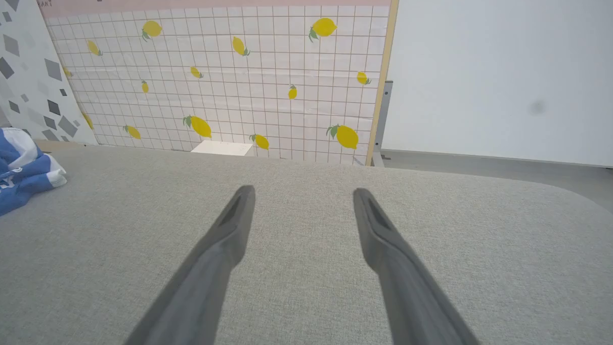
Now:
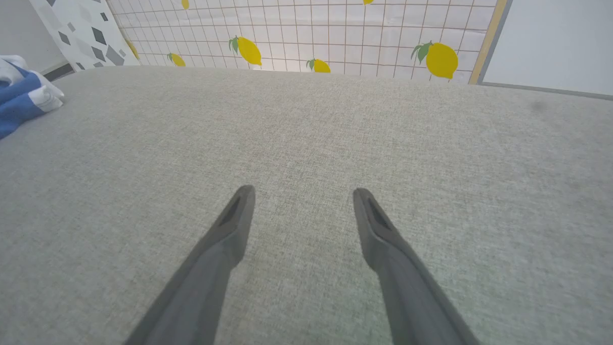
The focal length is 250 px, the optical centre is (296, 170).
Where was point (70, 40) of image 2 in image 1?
[20, 109]
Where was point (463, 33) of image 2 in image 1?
[357, 119]
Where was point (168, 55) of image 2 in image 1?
[124, 127]
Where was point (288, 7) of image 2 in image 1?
[233, 97]
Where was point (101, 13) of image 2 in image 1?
[61, 89]
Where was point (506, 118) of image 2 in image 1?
[345, 186]
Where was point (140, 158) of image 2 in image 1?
[146, 217]
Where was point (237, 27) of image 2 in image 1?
[191, 109]
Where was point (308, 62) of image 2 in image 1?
[250, 136]
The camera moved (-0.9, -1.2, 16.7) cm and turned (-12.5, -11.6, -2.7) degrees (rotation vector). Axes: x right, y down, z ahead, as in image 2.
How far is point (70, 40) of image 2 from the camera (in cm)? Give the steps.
Same point in image 1: (20, 109)
Lens distortion: too large to triangulate
Depth ~ 111.5 cm
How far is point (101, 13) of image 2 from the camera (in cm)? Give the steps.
Same point in image 1: (61, 89)
Lens distortion: too large to triangulate
Depth ~ 94.2 cm
